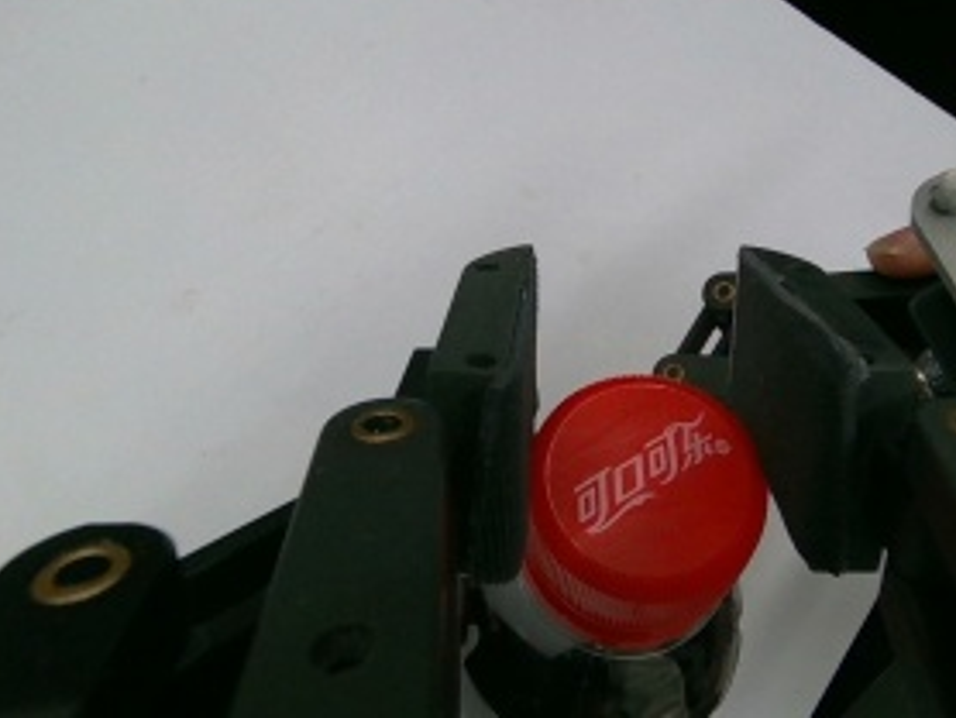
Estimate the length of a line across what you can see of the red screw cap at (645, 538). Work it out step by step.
Actual span ≈ 3.4 cm
Endpoints: (641, 648), (653, 380)
Span in pixels = √((653 - 641)² + (648 - 380)²) = 268 px
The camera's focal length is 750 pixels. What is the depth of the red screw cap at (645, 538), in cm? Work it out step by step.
Depth = focal length · actual span / span in pixels = 750 · 3.4 / 268 = 9.5 cm
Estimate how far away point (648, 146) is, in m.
0.388
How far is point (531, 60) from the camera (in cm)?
39.7
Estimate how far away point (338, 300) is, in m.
0.306
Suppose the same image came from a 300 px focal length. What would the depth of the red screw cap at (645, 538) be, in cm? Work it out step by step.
Depth = focal length · actual span / span in pixels = 300 · 3.4 / 268 = 3.8 cm
